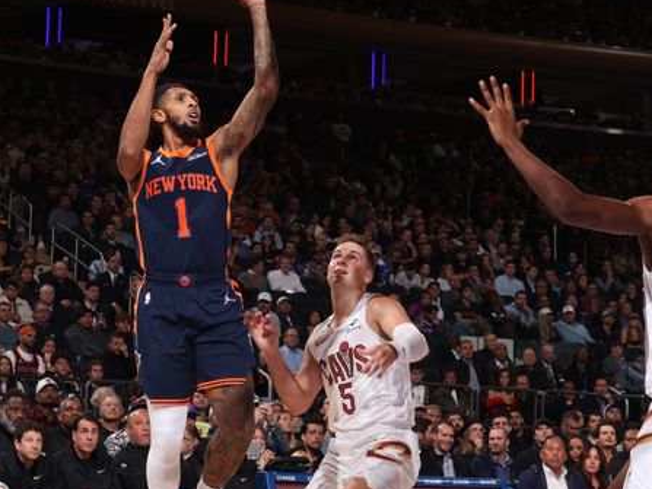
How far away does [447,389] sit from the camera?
15466 mm

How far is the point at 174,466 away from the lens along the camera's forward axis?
6814 millimetres

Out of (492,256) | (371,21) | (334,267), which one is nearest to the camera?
(334,267)

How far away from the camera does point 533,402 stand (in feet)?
54.3

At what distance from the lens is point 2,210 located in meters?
20.5

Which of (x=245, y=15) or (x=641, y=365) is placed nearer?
(x=641, y=365)

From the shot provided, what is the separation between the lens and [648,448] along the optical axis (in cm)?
491

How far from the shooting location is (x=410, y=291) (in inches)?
756

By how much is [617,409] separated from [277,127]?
455 inches

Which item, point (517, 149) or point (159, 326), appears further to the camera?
point (159, 326)

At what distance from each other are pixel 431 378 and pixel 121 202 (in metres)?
5.97

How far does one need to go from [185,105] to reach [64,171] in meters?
13.5

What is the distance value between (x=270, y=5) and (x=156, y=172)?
19471 millimetres

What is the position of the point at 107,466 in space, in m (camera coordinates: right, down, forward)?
(-1.75, 1.77, 10.82)

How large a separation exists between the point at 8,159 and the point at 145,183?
13.9m

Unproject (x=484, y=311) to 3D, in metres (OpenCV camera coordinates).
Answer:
(2.27, 0.96, 19.40)

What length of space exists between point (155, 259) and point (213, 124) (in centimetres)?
1882

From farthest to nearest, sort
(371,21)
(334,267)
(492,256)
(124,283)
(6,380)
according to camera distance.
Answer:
(371,21)
(492,256)
(124,283)
(6,380)
(334,267)

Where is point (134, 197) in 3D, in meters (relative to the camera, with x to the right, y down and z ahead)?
(-0.99, -0.24, 7.04)

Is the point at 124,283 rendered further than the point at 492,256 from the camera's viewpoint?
No

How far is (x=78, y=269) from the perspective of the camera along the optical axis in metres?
18.8

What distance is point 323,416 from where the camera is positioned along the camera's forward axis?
13308mm

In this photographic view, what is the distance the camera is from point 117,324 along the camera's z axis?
52.1 ft
